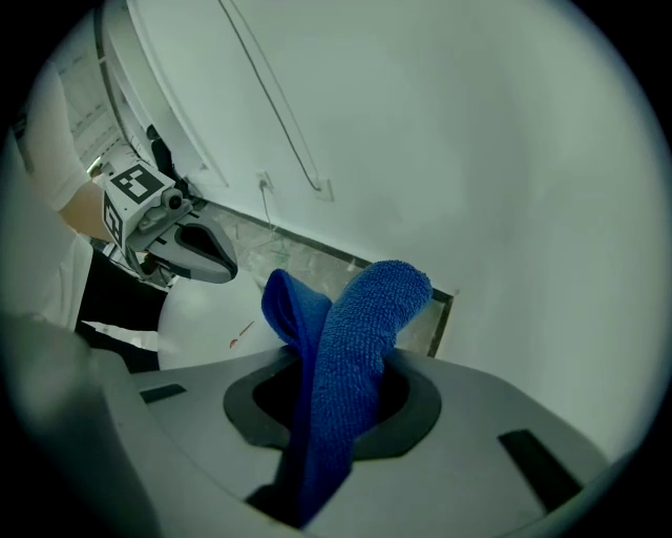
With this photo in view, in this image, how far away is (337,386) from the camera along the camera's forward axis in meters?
0.057

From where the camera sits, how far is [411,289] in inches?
3.48

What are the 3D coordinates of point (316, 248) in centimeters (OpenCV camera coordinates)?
(-11.5, -10.5, 92.2)

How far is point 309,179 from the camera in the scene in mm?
537

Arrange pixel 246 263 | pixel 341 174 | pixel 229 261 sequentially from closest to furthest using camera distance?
pixel 229 261, pixel 341 174, pixel 246 263

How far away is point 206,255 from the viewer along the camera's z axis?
0.158 meters

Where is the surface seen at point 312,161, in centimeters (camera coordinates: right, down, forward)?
(-7.9, -34.7, 46.5)

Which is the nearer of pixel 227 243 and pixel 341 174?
pixel 227 243

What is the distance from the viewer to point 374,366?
0.207 feet

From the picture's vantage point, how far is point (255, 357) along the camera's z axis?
2.86 inches

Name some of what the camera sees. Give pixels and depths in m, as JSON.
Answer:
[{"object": "cloth", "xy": [352, 358], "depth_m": 0.063}]

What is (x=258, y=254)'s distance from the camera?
3.270 ft

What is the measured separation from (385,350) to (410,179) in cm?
42.9

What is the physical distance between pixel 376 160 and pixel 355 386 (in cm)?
46.1

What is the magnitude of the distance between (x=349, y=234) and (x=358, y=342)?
25.11 inches

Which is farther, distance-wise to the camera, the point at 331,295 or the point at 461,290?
the point at 331,295

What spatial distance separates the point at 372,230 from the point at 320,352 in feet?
1.860

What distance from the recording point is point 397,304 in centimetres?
8.1
